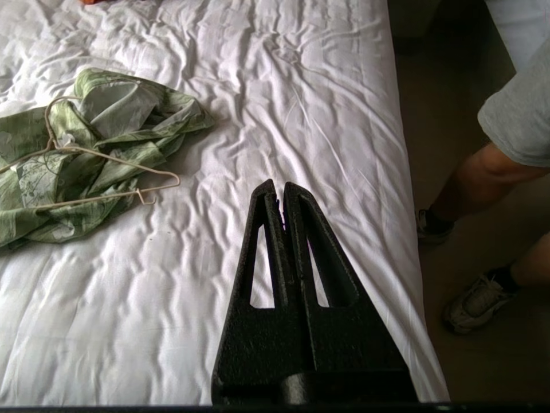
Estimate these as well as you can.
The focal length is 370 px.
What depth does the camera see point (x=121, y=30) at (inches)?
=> The depth is 34.6 in.
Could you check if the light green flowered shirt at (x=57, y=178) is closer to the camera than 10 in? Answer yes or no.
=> No.
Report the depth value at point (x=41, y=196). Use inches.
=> Estimated at 21.8 in.
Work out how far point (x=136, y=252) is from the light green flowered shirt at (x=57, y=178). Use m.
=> Estimated: 0.170 m.
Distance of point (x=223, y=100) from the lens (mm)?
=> Point (x=223, y=100) sits about 755 mm away.
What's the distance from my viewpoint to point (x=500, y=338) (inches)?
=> It's roughly 43.6 in from the lens.
